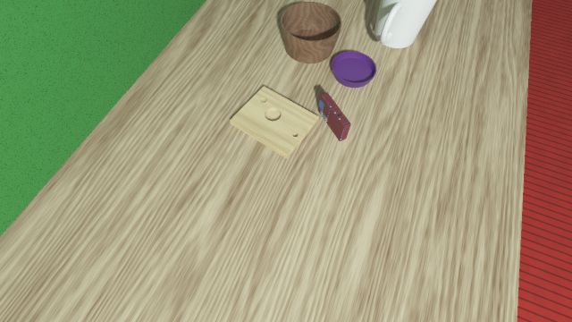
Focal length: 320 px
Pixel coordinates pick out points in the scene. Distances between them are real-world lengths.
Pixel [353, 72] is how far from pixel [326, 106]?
11.4 centimetres
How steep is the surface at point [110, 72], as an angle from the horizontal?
90°
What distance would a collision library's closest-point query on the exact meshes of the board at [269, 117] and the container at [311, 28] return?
8.1 centimetres
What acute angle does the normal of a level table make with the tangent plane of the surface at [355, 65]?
90°
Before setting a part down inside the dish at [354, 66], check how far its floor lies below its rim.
1.0 centimetres
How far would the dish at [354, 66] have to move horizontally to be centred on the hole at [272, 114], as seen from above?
16.1 centimetres
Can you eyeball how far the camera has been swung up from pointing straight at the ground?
29°
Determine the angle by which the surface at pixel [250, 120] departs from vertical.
90°
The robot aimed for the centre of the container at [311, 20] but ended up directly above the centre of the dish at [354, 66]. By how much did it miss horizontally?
9.5 centimetres
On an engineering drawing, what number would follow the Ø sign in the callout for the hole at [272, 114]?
2.5 centimetres
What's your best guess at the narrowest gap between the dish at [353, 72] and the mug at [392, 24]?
2.8 centimetres
